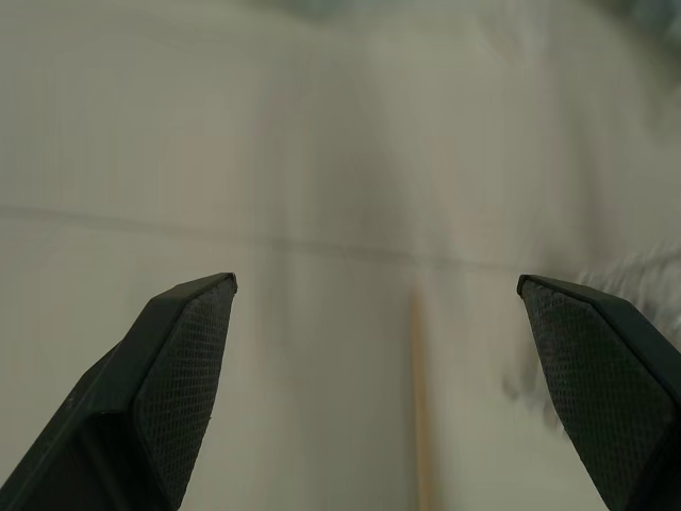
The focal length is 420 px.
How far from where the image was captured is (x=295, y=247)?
228 mm

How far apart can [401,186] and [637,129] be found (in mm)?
197

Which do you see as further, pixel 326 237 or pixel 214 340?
pixel 326 237

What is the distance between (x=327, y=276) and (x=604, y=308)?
0.531 ft

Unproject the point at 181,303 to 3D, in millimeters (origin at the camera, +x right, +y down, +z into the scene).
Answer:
(-28, 8, 75)

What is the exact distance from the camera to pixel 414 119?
27.6cm

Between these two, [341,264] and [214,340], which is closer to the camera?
[214,340]

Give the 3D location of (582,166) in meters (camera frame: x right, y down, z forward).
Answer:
(0.169, -0.064, 0.289)

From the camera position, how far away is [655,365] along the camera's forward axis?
6.1 cm

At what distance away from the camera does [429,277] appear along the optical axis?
23.8 centimetres

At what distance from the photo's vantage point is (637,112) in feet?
1.01

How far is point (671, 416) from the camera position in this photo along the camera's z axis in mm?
57

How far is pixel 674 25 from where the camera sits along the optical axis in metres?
0.30

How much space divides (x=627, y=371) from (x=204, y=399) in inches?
2.91

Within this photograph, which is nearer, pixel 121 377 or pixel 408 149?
pixel 121 377

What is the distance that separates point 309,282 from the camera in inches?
8.77

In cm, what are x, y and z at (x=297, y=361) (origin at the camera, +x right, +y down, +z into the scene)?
(-2.1, 5.1, 20.7)

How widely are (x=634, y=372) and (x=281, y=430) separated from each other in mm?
158

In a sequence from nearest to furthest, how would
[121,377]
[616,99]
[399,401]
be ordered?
[121,377] < [399,401] < [616,99]

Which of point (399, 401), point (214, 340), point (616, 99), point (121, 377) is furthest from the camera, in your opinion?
point (616, 99)

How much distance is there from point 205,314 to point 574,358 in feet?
0.24

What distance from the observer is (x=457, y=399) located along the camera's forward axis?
0.21 m

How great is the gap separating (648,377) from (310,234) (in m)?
0.18
